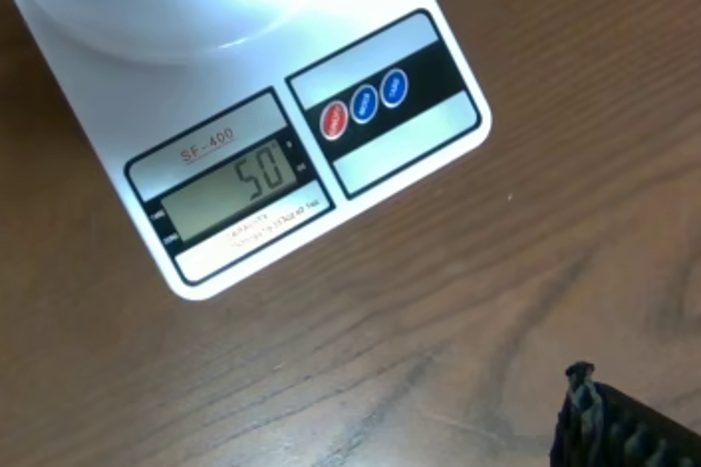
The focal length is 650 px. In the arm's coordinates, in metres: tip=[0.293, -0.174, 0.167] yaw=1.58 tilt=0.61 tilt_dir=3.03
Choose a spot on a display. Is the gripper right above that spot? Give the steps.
Display: pixel (253, 177)
Going straight down, the gripper lands at: (217, 334)
Error right in the image ~ 0.013 m
Error up in the image ~ 0.063 m
Image right, in the arm's axes = (cos(yaw), sin(yaw)) = (cos(1.58), sin(1.58)) = (-0.009, 1.000)
Image up, in the arm's axes = (-sin(yaw), cos(yaw)) = (-1.000, -0.009)
Move = error right * image right + error up * image up = 0.013 * (-0.009, 1.000) + 0.063 * (-1.000, -0.009) = (-0.063, 0.012) m
Goal = tip + move = (0.293, -0.174) + (-0.063, 0.012) = (0.230, -0.162) m
Distance to move = sqrt((-0.063)**2 + 0.012**2) = 0.064 m
Lined up (within 0.02 m)? 0.064 >= 0.02, so no
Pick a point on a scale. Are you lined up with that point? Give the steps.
Scale: pixel (271, 88)
Going straight down, the gripper lands at: (217, 334)
Error right in the image ~ 0.019 m
Error up in the image ~ 0.098 m
Image right, in the arm's axes = (cos(yaw), sin(yaw)) = (cos(1.58), sin(1.58)) = (-0.009, 1.000)
Image up, in the arm's axes = (-sin(yaw), cos(yaw)) = (-1.000, -0.009)
Move = error right * image right + error up * image up = 0.019 * (-0.009, 1.000) + 0.098 * (-1.000, -0.009) = (-0.098, 0.018) m
Goal = tip + move = (0.293, -0.174) + (-0.098, 0.018) = (0.195, -0.156) m
Distance to move = sqrt((-0.098)**2 + 0.018**2) = 0.100 m
Lined up (within 0.02 m)? 0.100 >= 0.02, so no
